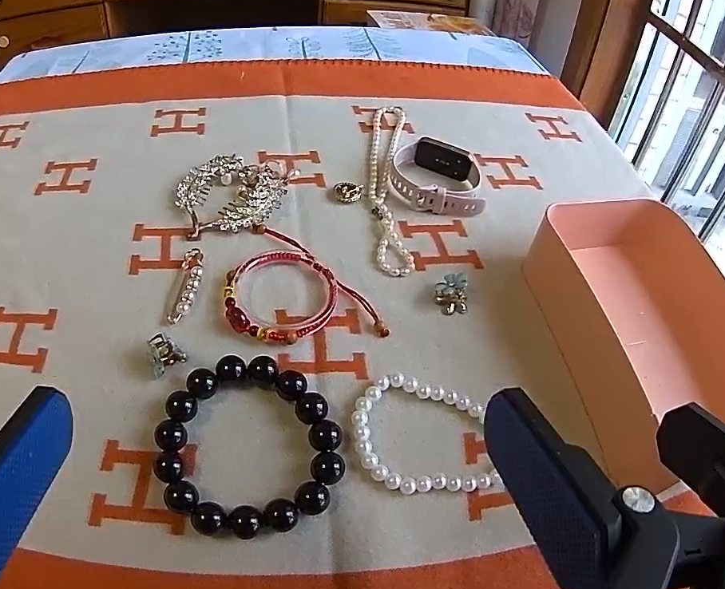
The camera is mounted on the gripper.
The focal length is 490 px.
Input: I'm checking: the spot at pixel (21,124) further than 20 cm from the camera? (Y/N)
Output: Y
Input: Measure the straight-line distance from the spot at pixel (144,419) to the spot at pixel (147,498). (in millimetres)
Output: 41 mm
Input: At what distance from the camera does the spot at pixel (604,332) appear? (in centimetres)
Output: 23.2 cm
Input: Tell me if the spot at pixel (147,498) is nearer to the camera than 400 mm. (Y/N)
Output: Y
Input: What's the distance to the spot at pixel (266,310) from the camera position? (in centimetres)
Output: 26.7 cm
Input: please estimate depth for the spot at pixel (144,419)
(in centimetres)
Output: 21.7 cm
